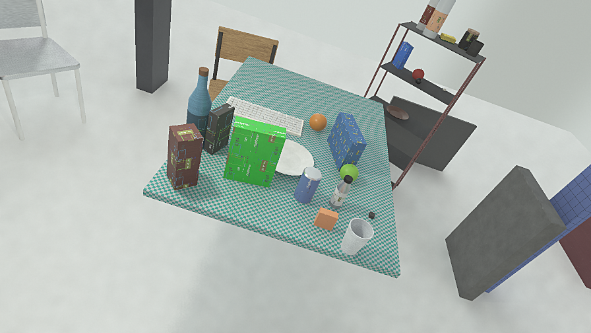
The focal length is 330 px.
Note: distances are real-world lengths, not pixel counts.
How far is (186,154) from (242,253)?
1147mm

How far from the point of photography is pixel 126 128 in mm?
2464

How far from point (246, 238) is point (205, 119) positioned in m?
1.11

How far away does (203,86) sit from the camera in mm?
1051

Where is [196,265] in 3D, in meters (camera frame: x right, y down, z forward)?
(-0.546, 0.550, 1.817)

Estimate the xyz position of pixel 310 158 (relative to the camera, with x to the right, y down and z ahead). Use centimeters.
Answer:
(6.0, -3.3, 132.1)

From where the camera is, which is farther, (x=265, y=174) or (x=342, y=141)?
(x=342, y=141)

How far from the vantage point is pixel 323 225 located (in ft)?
3.54

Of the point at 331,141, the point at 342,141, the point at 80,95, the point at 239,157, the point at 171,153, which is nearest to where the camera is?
the point at 171,153

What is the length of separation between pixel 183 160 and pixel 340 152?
63.9 centimetres

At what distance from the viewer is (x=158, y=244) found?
6.060 ft

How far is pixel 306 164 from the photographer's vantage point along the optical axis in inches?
50.93

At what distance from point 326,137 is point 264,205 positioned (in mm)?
545

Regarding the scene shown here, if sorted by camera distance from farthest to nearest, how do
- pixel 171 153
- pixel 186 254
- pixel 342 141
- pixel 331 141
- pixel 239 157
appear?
pixel 186 254, pixel 331 141, pixel 342 141, pixel 239 157, pixel 171 153

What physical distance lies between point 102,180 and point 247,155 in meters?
1.45

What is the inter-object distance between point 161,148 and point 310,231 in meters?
1.73

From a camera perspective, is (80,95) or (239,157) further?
(80,95)

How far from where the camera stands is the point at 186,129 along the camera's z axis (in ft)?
3.12

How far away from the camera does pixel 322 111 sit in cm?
167.8

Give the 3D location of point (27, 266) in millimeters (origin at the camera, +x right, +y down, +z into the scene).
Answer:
(-1281, 477, 1567)

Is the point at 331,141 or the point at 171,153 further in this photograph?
the point at 331,141

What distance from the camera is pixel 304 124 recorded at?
5.028 ft

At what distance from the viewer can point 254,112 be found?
145.3 cm
